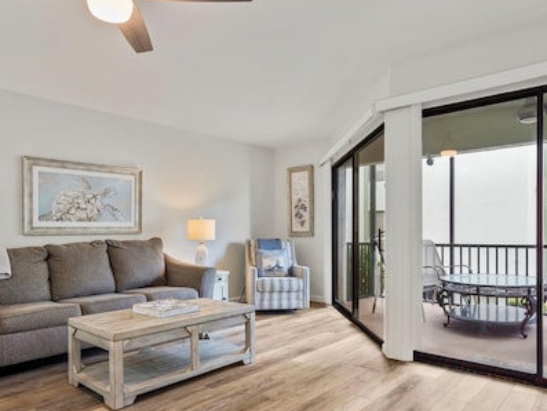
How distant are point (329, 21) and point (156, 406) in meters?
2.71

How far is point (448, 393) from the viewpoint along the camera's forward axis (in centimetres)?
252

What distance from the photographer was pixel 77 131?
4277 millimetres

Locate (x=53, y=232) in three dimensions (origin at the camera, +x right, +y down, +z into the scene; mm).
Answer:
(-2291, 290, 4016)

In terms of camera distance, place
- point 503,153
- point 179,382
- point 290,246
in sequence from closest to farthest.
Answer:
point 179,382 → point 503,153 → point 290,246

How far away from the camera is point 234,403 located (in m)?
2.38

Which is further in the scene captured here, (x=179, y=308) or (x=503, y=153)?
(x=503, y=153)

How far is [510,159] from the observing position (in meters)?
3.86

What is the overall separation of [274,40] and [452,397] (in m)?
2.72

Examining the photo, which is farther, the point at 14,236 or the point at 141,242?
the point at 141,242

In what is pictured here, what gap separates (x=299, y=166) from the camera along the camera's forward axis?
20.1 ft

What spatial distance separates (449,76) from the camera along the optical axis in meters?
3.06

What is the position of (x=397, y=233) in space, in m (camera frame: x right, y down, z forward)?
(1.03, 0.25, 3.24)

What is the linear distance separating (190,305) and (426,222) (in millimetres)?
2149

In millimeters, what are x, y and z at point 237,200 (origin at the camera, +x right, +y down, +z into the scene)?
(-541, -54, 5882)

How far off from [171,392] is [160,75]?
259 centimetres

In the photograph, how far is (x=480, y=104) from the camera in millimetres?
3020

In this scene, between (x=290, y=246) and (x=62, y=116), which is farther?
(x=290, y=246)

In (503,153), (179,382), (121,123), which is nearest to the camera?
(179,382)

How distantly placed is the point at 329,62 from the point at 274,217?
347 centimetres

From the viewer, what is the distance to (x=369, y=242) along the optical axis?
4.47 metres

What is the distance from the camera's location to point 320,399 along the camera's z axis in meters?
2.43

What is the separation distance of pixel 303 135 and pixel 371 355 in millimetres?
3286
